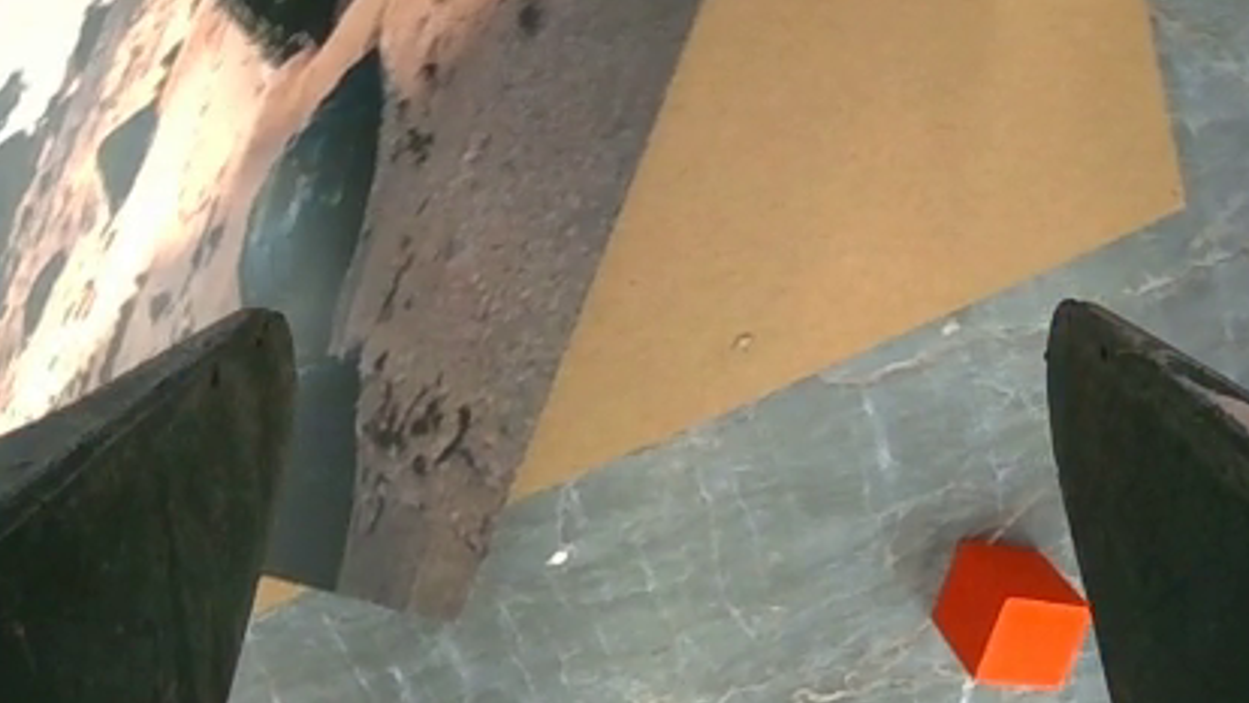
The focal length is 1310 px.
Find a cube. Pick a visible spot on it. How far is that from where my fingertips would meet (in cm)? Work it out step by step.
Where the fingertips would meet: pixel (664, 334), depth: about 14.9 cm
Cube: pixel (1012, 610), depth: about 31.0 cm
Forward = object depth - fingertip depth = 31.0 - 14.9 = 16.1 cm
Right of the fingertips: about 8.1 cm
Down from the fingertips: about 8.6 cm
Distance = sqrt(forward^2 + right^2 + down^2) = sqrt(16.1^2 + 8.1^2 + 8.6^2) = 20.0 cm
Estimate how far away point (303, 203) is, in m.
0.26
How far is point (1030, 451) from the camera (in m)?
0.33
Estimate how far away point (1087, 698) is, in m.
0.36
